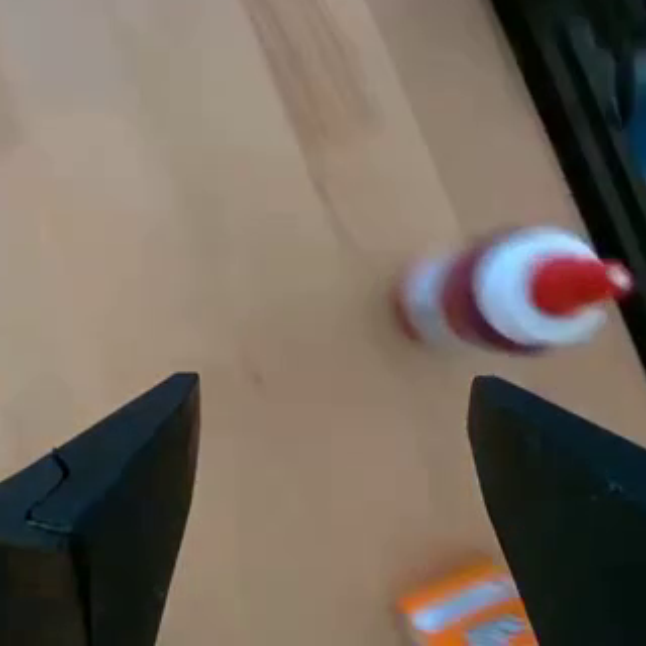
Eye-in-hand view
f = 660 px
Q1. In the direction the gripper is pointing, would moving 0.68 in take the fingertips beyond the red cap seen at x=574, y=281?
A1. no

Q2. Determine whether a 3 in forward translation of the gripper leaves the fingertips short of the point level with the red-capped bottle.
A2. no

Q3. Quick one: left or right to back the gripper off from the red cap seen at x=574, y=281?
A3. left

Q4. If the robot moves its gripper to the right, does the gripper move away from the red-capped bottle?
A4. no

